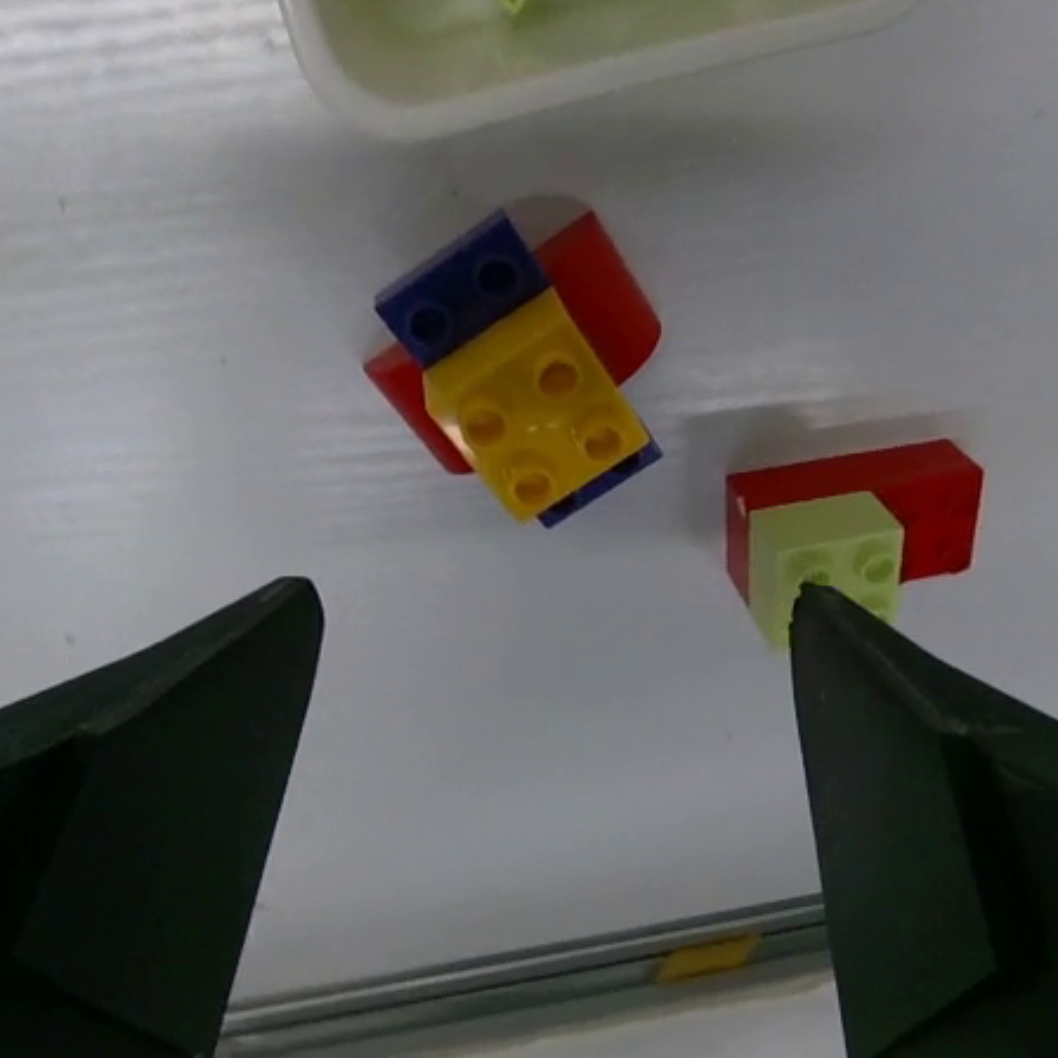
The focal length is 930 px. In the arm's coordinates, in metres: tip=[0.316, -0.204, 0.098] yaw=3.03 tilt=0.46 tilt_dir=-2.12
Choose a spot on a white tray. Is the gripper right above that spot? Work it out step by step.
White tray: at (400, 43)
Going straight down, the gripper lands at: (509, 505)
Offset right in the image ≈ -0.014 m
Offset up in the image ≈ 0.081 m
Image right, in the arm's axes = (cos(yaw), sin(yaw)) = (cos(3.03), sin(3.03)) = (-0.994, 0.111)
Image up, in the arm's axes = (-sin(yaw), cos(yaw)) = (-0.111, -0.994)
Move = offset right * image right + offset up * image up = -0.014 * (-0.994, 0.111) + 0.081 * (-0.111, -0.994) = (0.005, -0.082) m
New position = tip + move = (0.316, -0.204) + (0.005, -0.082) = (0.321, -0.286) m
Distance to move = sqrt(0.005^2 + (-0.082)^2) = 0.082 m
Lined up (within 0.02 m)? 0.082 >= 0.02, so no
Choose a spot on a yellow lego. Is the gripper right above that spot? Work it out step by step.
Yellow lego: at (525, 397)
Going straight down, the gripper lands at: (509, 505)
Offset right in the image ≈ 0.004 m
Offset up in the image ≈ 0.022 m
Image right, in the arm's axes = (cos(yaw), sin(yaw)) = (cos(3.03), sin(3.03)) = (-0.994, 0.111)
Image up, in the arm's axes = (-sin(yaw), cos(yaw)) = (-0.111, -0.994)
Move = offset right * image right + offset up * image up = 0.004 * (-0.994, 0.111) + 0.022 * (-0.111, -0.994) = (-0.006, -0.021) m
New position = tip + move = (0.316, -0.204) + (-0.006, -0.021) = (0.310, -0.225) m
Distance to move = sqrt((-0.006)^2 + (-0.021)^2) = 0.022 m
Lined up (within 0.02 m)? 0.022 >= 0.02, so no
